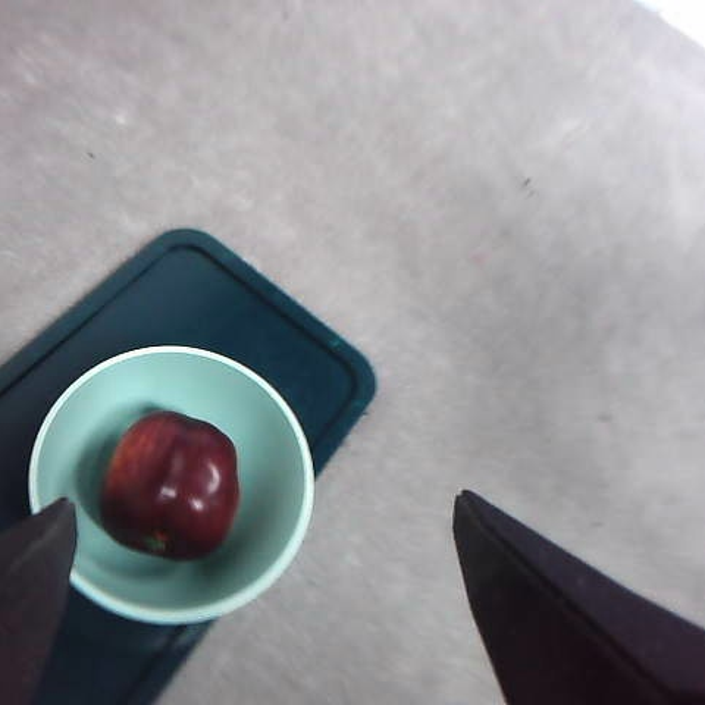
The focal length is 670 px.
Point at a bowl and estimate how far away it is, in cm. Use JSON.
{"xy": [196, 382], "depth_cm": 33.0}
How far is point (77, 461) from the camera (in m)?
0.32
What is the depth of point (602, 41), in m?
0.65
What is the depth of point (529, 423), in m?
0.42
